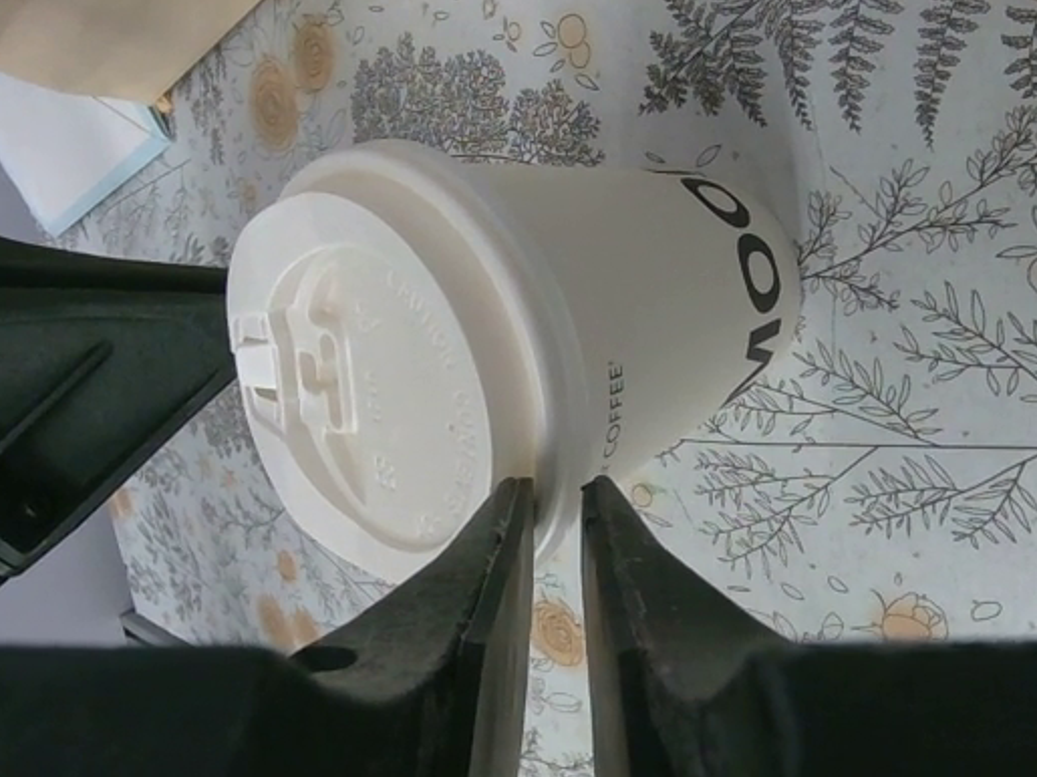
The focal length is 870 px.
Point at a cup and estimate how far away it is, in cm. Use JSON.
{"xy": [502, 319], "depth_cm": 14.0}
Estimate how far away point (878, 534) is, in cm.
23.1
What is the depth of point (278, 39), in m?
0.36
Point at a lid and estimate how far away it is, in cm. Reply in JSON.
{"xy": [361, 385], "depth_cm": 16.4}
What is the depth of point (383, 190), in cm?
14.6
